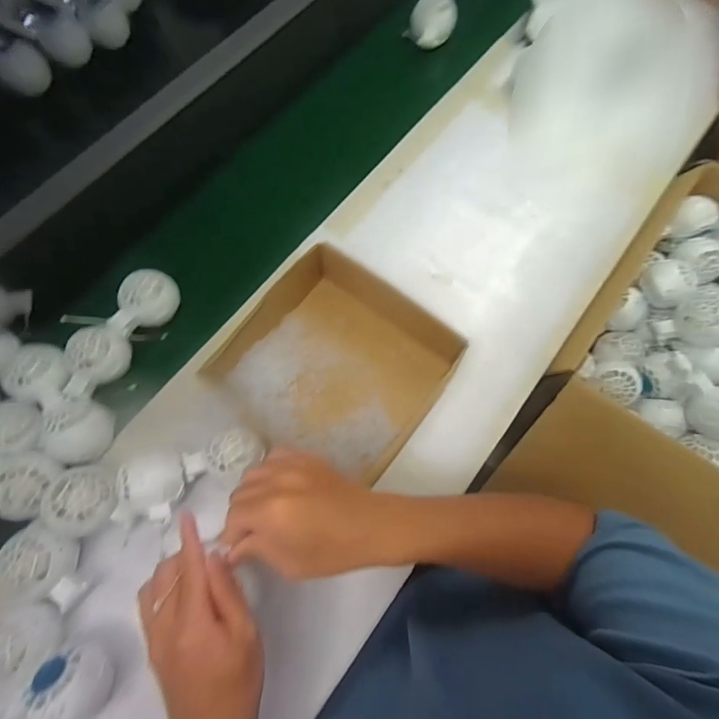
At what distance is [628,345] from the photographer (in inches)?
22.28

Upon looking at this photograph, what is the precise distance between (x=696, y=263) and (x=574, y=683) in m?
0.548

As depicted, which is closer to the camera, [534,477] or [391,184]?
[534,477]

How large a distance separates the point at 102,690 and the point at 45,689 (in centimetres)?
4.4

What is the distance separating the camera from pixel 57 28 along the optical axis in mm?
571

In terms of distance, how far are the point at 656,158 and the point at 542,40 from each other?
255 mm

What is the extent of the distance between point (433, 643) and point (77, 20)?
880 mm

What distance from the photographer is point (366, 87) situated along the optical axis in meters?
0.722

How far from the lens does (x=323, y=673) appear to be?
391 millimetres

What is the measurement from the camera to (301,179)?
0.744m

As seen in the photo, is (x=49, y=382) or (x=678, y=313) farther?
(x=678, y=313)

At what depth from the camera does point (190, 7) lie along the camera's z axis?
0.719 meters

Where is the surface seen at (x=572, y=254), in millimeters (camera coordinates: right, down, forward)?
(283, -139, 543)

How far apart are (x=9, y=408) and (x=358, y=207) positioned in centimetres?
45.8

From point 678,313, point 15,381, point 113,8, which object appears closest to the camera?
point 15,381

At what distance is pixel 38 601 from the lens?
372 millimetres

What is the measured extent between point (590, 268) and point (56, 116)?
83.5 cm

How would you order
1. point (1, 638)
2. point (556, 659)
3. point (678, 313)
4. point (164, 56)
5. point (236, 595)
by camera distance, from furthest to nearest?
1. point (164, 56)
2. point (678, 313)
3. point (1, 638)
4. point (236, 595)
5. point (556, 659)

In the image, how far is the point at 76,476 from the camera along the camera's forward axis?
391 mm

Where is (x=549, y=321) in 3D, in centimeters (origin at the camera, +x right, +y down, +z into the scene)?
(24.3, -4.8, 52.1)

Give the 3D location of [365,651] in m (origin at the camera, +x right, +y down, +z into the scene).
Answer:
(0.005, 0.279, 0.390)

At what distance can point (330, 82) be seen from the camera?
709 mm

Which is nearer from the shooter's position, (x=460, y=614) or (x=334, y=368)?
(x=460, y=614)
